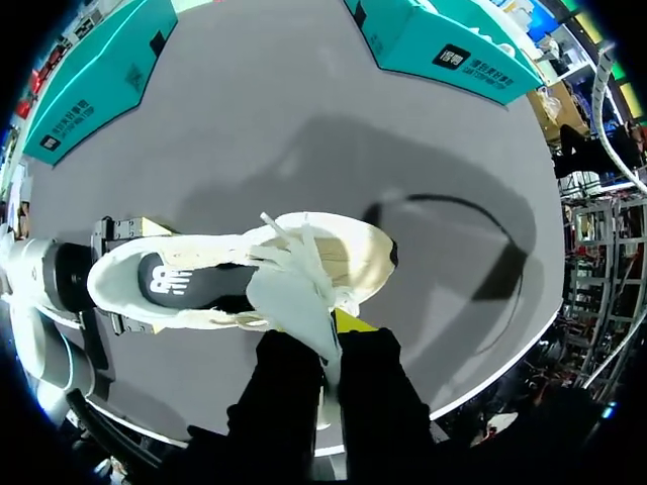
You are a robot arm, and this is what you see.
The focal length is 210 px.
The surface at 469,134 appears at a camera distance of two hundred eighty-two millimetres.
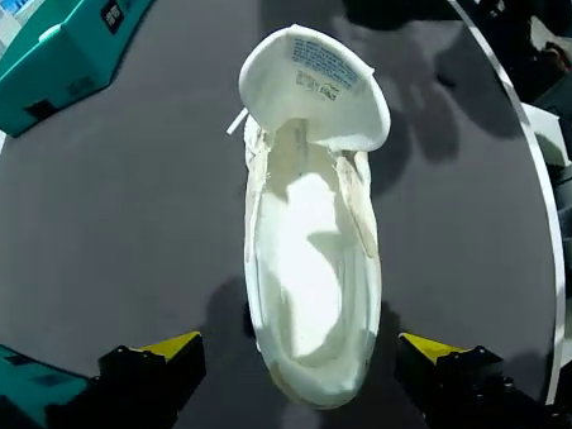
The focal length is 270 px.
The surface at 118,265 appears at a camera distance of two hundred forty-two millimetres.
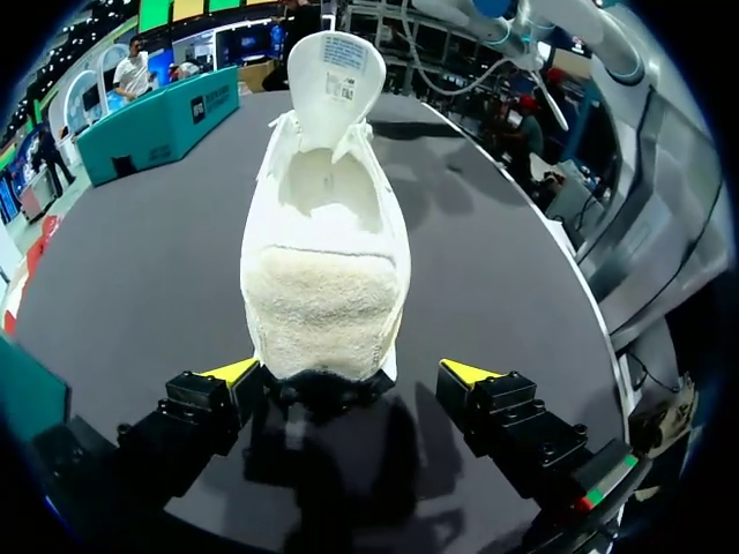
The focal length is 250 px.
The surface at 547,172 appears at a camera distance of one thousand five hundred thirty-six millimetres.
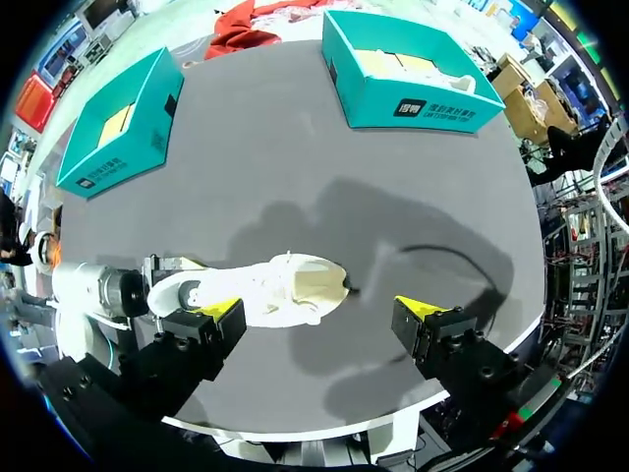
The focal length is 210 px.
The surface at 333,89 appears at a camera distance of three hundred ninety-three millimetres.
